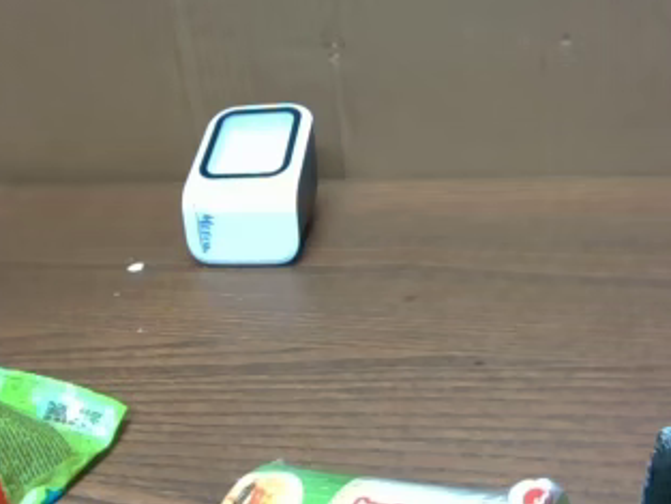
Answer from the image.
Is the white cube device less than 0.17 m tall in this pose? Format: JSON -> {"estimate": true}
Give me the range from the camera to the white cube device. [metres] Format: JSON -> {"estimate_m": 0.508}
